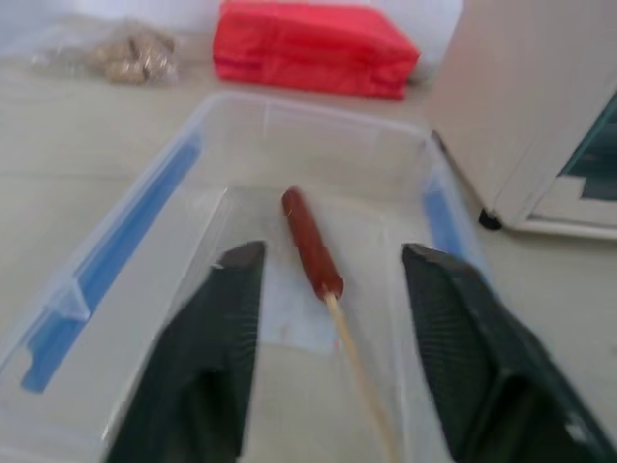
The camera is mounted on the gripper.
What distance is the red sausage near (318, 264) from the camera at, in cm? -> 20.4
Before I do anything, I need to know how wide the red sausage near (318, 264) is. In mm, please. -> 15
